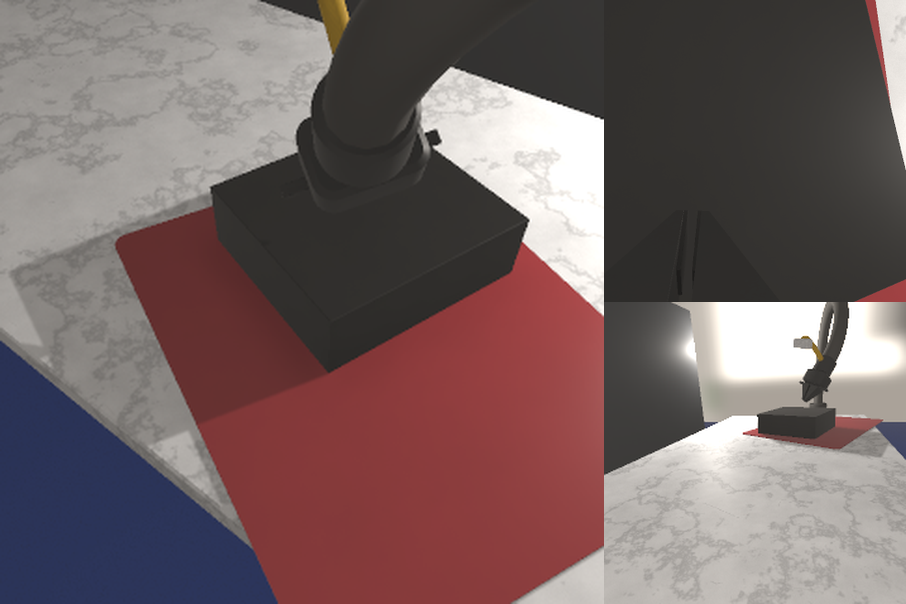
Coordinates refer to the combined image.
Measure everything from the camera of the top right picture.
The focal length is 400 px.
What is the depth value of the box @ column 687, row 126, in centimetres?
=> 17.0
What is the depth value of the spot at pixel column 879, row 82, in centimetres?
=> 19.6
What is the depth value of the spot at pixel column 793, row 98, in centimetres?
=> 18.3
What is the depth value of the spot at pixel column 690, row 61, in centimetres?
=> 16.8
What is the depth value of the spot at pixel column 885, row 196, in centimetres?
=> 20.2
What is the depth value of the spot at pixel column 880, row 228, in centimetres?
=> 20.2
